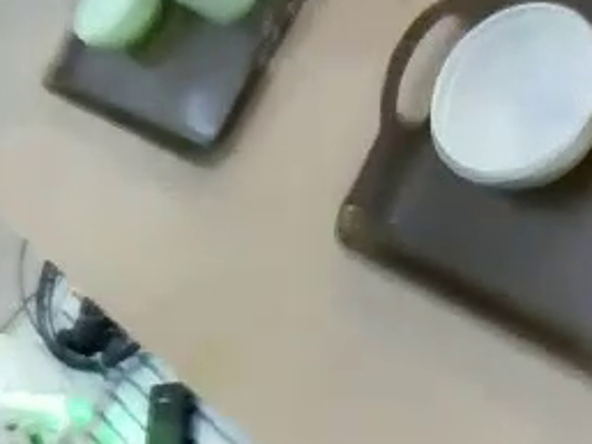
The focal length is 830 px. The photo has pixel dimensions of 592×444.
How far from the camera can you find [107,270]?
2.596 ft

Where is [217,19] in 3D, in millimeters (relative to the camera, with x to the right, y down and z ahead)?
(-77, -198, 796)

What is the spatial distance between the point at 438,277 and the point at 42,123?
65.3 cm

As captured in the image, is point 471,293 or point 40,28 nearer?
point 471,293

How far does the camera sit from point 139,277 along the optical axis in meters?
0.752

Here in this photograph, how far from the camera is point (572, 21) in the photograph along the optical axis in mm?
466

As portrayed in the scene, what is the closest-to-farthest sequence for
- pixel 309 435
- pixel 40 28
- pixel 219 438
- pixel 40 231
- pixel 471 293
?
1. pixel 471 293
2. pixel 309 435
3. pixel 219 438
4. pixel 40 231
5. pixel 40 28

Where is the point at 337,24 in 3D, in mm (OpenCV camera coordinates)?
(33, -168, 693)

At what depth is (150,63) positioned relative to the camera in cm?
86.5

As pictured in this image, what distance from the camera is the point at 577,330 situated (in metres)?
0.453

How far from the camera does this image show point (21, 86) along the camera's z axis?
10.763 feet

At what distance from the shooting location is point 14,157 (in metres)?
1.030

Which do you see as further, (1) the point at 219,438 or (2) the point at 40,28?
(2) the point at 40,28

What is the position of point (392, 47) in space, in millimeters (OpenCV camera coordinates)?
(74, -137, 640)

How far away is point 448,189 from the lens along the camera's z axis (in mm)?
553

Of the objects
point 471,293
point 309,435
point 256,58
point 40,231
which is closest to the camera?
point 471,293

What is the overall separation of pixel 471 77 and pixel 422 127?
0.080 m

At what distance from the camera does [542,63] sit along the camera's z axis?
48.6cm

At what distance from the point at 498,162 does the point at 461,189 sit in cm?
7.5

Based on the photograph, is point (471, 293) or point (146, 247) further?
point (146, 247)

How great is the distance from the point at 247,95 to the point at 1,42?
3.265m

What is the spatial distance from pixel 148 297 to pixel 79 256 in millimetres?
141

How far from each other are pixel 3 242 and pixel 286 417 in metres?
2.512
